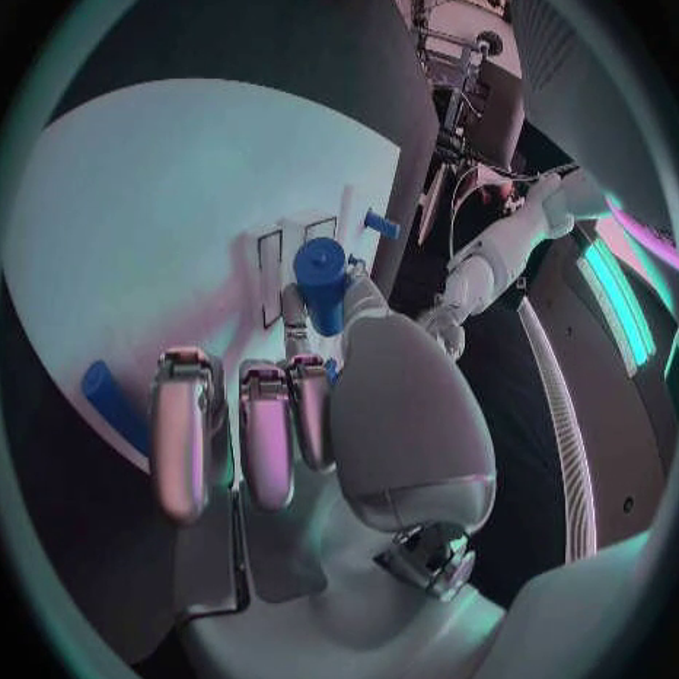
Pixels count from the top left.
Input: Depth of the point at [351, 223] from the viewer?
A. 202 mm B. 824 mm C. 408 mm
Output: A
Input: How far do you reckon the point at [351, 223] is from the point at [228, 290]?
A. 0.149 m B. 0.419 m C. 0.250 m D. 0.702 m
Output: A
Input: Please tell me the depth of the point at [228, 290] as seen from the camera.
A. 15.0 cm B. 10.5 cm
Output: B
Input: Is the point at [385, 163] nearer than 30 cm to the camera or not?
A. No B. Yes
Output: B
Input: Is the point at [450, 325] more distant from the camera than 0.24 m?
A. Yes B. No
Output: A
